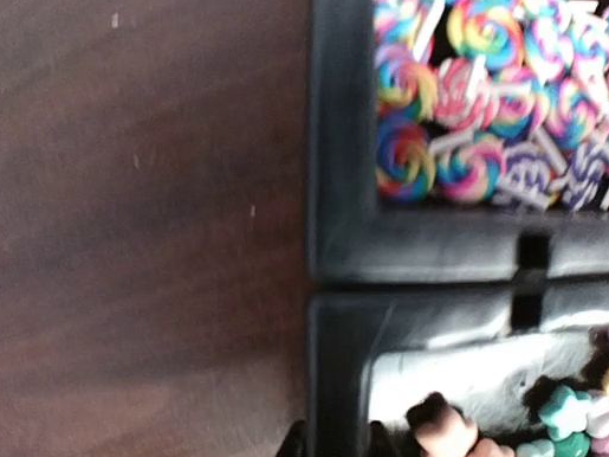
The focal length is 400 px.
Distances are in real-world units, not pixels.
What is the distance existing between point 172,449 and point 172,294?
0.213 ft

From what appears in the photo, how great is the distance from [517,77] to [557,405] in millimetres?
125

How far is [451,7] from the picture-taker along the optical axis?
0.113 metres

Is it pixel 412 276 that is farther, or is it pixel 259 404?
pixel 259 404

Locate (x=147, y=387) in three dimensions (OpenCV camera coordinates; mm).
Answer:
(-60, 59, 134)

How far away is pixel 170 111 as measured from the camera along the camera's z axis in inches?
5.04

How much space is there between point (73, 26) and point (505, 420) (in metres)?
0.233

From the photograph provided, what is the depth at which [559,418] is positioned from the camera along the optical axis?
12.2 centimetres

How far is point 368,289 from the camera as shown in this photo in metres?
0.054

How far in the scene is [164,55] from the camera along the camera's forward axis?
126mm

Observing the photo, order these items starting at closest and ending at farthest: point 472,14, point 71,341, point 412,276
1. point 412,276
2. point 472,14
3. point 71,341

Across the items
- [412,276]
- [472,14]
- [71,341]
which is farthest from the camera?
[71,341]

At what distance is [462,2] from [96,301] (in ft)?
0.545

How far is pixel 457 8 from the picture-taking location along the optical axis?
112 mm

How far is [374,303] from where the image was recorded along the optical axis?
5.4 cm

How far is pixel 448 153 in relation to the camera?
11.8cm

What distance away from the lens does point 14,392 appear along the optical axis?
133 millimetres

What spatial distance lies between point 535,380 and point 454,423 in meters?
0.041

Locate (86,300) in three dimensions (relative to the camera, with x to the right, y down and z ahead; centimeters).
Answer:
(-8.1, 2.6, 13.1)

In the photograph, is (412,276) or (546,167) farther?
(546,167)

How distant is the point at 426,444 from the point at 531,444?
0.052 m

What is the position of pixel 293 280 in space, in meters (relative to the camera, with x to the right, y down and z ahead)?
(-0.004, 0.017, 0.133)
